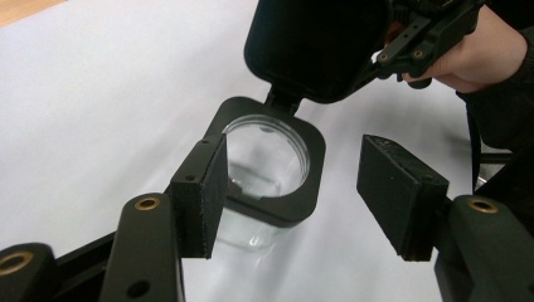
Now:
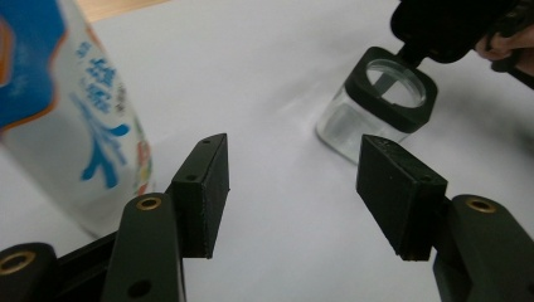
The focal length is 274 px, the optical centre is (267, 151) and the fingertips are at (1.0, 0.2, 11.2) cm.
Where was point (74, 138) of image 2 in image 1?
out of view
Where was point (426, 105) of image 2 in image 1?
[310, 179]
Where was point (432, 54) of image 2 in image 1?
[310, 94]
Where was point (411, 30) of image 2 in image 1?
[275, 67]
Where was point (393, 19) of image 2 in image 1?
[247, 54]
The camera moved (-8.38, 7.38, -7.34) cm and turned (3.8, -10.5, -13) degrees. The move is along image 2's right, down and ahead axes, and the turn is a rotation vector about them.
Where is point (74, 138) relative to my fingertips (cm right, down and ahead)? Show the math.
Same point in image 1: out of view, so can't triangulate
Estimated depth: about 10.6 cm
Right of the camera = (x - centre x) * depth / focal length = (74 - 267) * 10.6 / 274 = -7.5 cm
Down from the camera = (y - centre y) * depth / focal length = (138 - 151) * 10.6 / 274 = -0.5 cm
From the fingertips = (right, down, depth) - fingertips = (-7.5, -0.5, 10.6) - (1.0, 0.2, 11.2) = (-8.5, -0.7, -0.6) cm
Between the fingers? no
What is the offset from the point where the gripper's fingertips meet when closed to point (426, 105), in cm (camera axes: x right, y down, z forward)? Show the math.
Same point in image 1: (310, 179)
Lens distortion: small
With the camera's turn undone = (310, 179) rotated by (-3.8, 10.5, 13) degrees = (354, 214)
Shift in y = 214 - 105 = 109 px
Pixels from centre = 214 - 151 = 63 px
Depth = (focal length * move down - pixels from centre * move ahead) / shift = (274 * 7.38 - 63 * (-7.34)) / 109 = (2022.12 - (-462.42)) / 109 = 2484.54 / 109 = 22.8 cm
Right of the camera: about 13.4 cm
Down from the camera: about -3.9 cm
From the fingertips = (right, down, depth) - fingertips = (13.4, -3.9, 22.8) - (1.0, 0.2, 11.2) = (12.4, -4.1, 11.6) cm
Between the fingers? no
